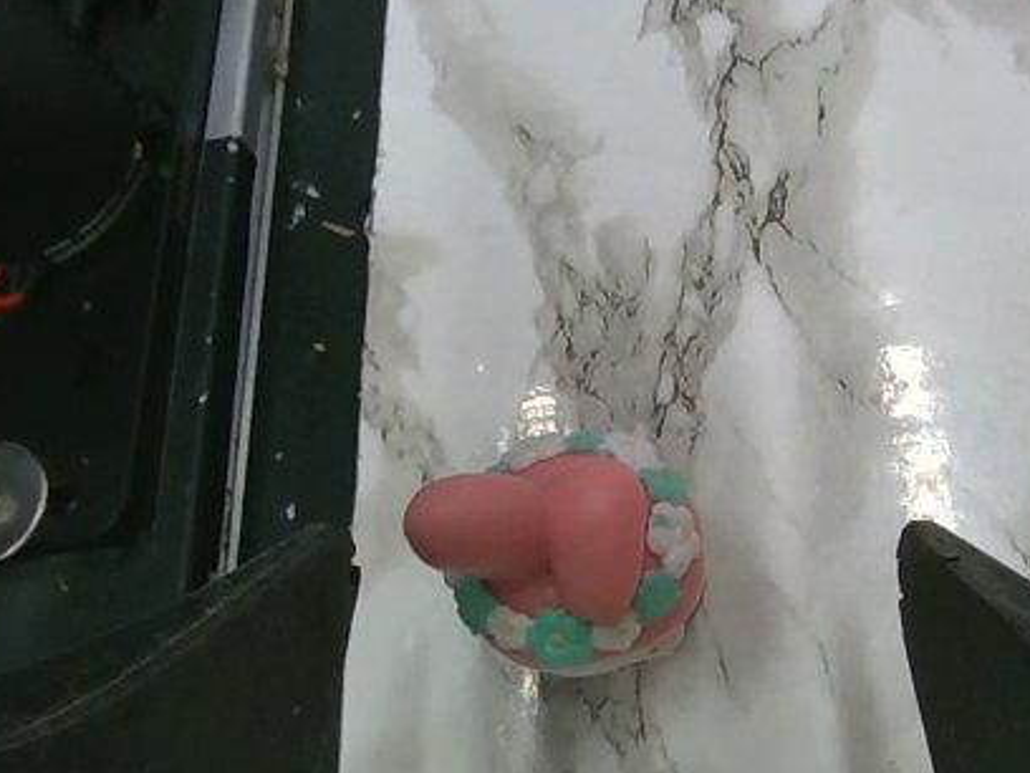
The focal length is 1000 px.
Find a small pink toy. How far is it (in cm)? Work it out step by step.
Position in the image: (566, 546)
Edges: (455, 593), (694, 513)
Size in the image = sqrt((694 - 455)**2 + (593 - 513)**2) = 252 px
Physical size ~ 4.1 cm
Distance = focal length * physical size / size in the image = 1000 * 4.1 / 252 = 16.3 cm
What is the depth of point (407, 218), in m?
0.25
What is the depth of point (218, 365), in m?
0.25
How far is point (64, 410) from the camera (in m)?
0.24
